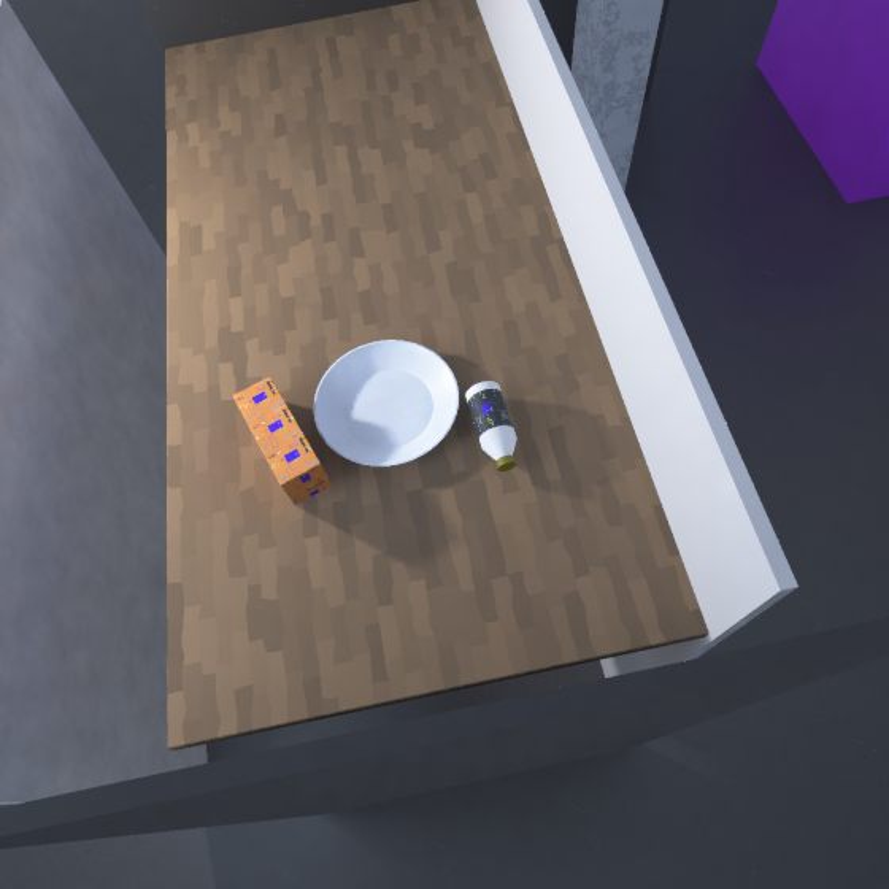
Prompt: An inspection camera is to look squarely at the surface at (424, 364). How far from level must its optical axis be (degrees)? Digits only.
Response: 58

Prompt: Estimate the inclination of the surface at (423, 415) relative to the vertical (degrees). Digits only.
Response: 89

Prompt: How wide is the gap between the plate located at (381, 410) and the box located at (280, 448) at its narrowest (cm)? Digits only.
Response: 2.4

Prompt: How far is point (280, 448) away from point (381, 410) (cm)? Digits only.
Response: 19.7

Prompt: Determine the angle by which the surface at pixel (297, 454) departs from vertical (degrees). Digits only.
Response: 90

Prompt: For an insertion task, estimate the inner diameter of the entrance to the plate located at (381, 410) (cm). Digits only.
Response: 24.1

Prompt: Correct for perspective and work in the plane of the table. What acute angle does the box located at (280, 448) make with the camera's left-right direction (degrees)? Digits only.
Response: 59

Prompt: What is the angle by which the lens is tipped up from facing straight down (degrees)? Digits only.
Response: 27

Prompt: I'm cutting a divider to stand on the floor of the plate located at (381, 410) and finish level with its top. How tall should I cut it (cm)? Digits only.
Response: 2.7

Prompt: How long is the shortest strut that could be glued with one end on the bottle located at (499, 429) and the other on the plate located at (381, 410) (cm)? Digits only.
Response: 1.2

